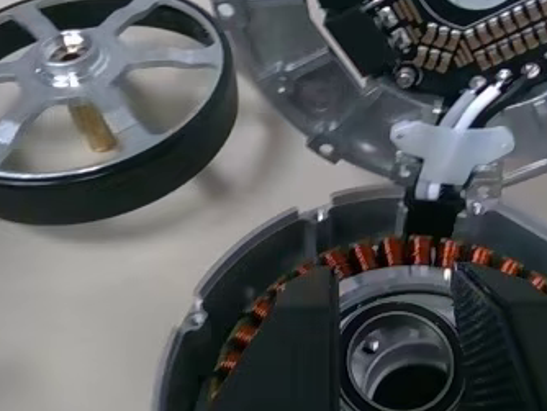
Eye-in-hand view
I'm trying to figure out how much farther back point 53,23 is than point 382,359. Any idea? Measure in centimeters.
~7.6 cm
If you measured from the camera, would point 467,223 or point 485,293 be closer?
point 485,293
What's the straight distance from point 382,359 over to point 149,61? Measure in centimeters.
~10.1 cm
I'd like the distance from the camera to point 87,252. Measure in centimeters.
~17.7 cm
